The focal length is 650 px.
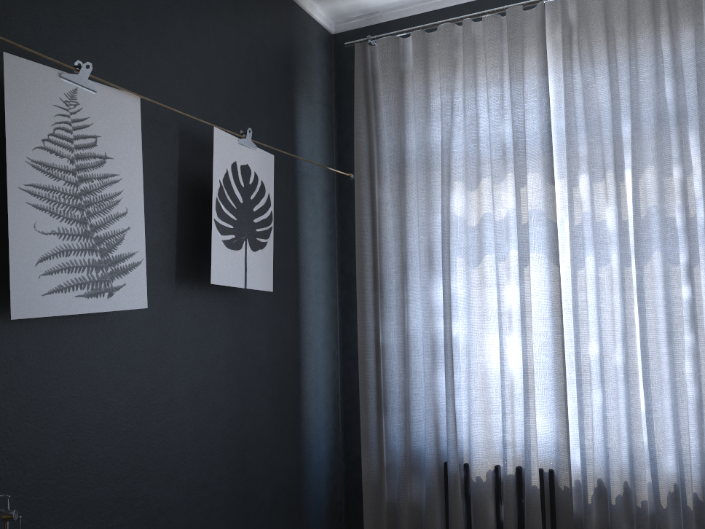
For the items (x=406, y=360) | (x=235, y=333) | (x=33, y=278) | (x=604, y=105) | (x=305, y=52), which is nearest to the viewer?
(x=33, y=278)

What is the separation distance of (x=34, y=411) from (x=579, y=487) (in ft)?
6.81

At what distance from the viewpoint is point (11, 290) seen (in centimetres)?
157

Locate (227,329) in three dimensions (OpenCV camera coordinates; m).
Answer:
(-0.48, 0.25, 2.50)

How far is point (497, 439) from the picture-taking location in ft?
9.31

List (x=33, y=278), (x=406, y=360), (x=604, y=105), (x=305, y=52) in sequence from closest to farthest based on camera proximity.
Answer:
(x=33, y=278) → (x=604, y=105) → (x=406, y=360) → (x=305, y=52)

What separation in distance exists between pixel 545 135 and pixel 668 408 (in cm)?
123

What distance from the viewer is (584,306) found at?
2.65 metres

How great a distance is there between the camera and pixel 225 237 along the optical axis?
92.4 inches

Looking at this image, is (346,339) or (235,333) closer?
(235,333)

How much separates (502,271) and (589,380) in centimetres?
59

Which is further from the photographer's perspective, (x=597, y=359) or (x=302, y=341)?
(x=302, y=341)

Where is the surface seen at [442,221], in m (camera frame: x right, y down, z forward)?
(0.41, -0.20, 2.97)

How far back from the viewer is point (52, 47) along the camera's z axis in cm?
185

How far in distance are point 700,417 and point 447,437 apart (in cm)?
102

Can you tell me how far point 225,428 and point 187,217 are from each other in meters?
0.81

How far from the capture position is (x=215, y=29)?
256cm

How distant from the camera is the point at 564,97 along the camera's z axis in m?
2.75

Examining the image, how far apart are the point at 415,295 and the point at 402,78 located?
1.06 meters

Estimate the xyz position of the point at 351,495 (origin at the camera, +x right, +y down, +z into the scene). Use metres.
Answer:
(-0.01, 1.17, 3.26)

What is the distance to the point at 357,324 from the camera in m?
3.32

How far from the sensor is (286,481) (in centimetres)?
282
